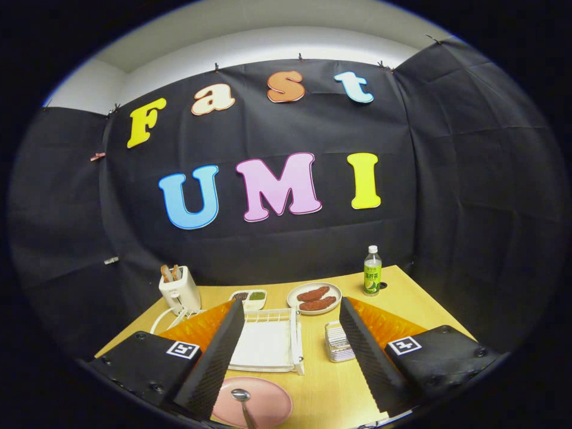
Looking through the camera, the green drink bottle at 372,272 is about 57 centimeters away.
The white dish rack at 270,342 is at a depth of 43 centimeters.
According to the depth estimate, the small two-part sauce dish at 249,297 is 71 centimeters from the camera.
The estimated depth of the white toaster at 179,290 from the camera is 56 centimeters.
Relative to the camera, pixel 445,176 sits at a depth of 72 centimeters.
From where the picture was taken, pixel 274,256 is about 88 centimeters away.
